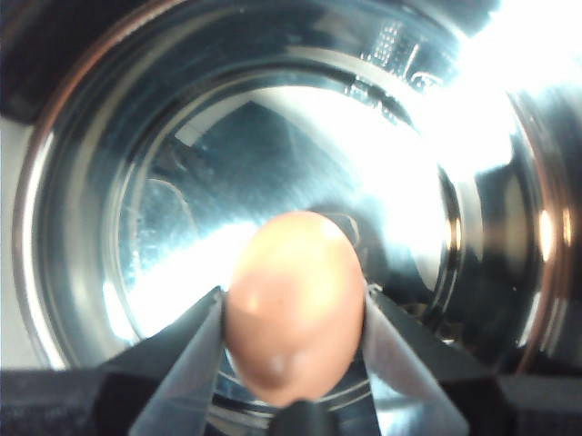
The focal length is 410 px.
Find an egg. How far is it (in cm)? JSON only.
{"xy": [294, 304], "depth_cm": 10.5}
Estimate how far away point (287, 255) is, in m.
0.111
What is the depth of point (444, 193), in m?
0.153
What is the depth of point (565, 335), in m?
0.111
